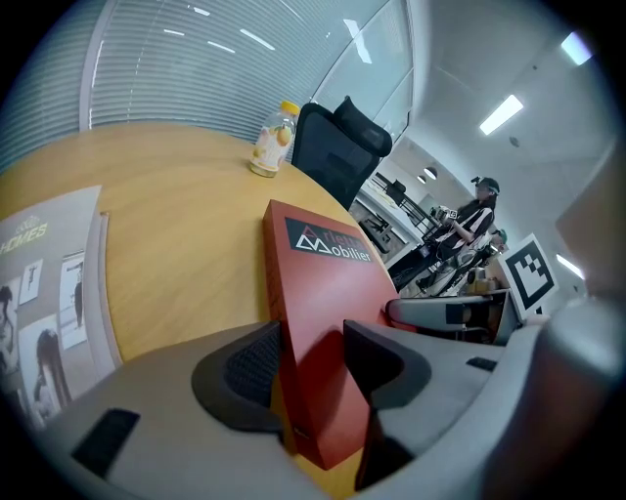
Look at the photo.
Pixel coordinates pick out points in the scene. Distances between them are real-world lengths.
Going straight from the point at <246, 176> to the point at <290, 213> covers 20cm.
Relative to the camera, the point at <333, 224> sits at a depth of 18cm.
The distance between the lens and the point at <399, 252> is 104cm.
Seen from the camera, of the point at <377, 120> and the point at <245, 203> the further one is the point at <377, 120>.
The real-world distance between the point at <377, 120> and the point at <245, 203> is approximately 222cm.
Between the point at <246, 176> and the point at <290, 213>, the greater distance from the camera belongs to the point at <246, 176>.
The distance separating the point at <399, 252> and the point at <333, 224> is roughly 108cm.
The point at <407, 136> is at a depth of 249cm.
